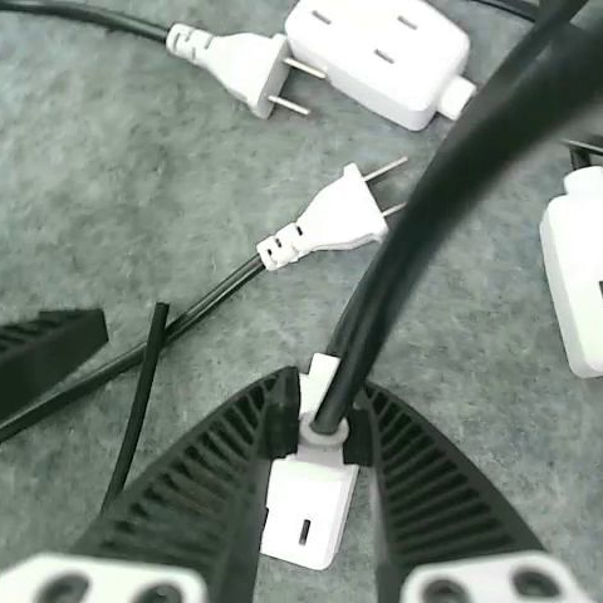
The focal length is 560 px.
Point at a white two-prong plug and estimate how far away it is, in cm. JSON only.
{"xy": [251, 63], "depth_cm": 17.2}
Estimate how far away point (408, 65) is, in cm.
16.1
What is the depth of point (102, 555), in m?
0.08
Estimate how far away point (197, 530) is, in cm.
8.3
